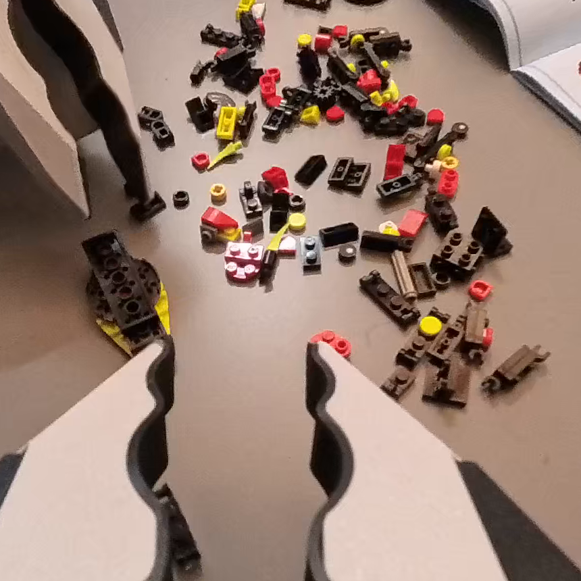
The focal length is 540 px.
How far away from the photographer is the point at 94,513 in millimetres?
74

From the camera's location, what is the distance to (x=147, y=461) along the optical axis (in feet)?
0.312

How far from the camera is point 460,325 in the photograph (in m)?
0.221

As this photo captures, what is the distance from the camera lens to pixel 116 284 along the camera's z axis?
22.0 cm

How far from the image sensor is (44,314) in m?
0.231

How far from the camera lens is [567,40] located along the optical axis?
0.334 meters
